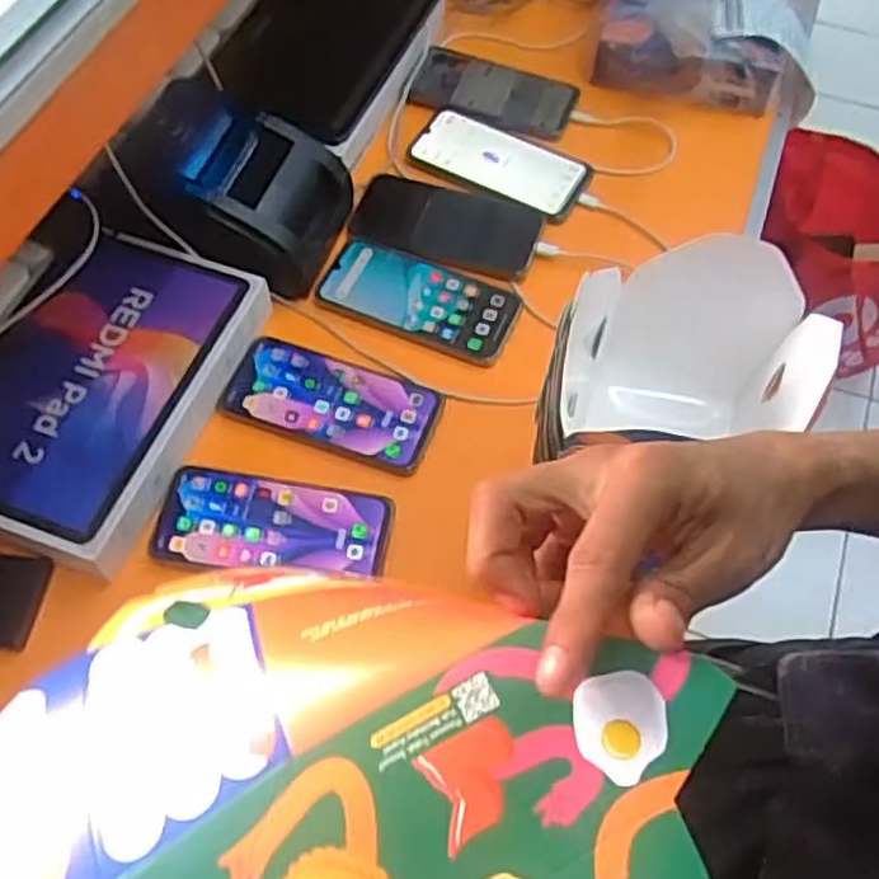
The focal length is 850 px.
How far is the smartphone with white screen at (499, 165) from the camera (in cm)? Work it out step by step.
Edge pixels: (420, 131), (580, 196)
True size parallel to the image plane ≈ 16.2 cm
Size in the image = sqrt((580 - 420)^2 + (196 - 131)^2) = 173 px
Distance from the camera = focal length * true size / size in the image = 850 * 16.2 / 173 = 79.6 cm
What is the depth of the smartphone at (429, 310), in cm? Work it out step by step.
Edge pixels: (330, 266), (509, 334)
True size parallel to the image plane ≈ 16.4 cm
Size in the image = sqrt((509 - 330)^2 + (334 - 266)^2) = 191 px
Distance from the camera = focal length * true size / size in the image = 850 * 16.4 / 191 = 73.0 cm
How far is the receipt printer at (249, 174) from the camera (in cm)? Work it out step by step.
Edge pixels: (129, 132), (333, 245)
True size parallel to the image plane ≈ 19.6 cm
Size in the image = sqrt((333 - 129)^2 + (245 - 132)^2) = 233 px
Distance from the camera = focal length * true size / size in the image = 850 * 19.6 / 233 = 71.5 cm
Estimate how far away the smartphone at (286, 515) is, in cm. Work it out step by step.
Edge pixels: (160, 512), (387, 547)
True size parallel to the image plane ≈ 16.8 cm
Size in the image = sqrt((387 - 160)^2 + (547 - 512)^2) = 230 px
Distance from the camera = focal length * true size / size in the image = 850 * 16.8 / 230 = 62.1 cm
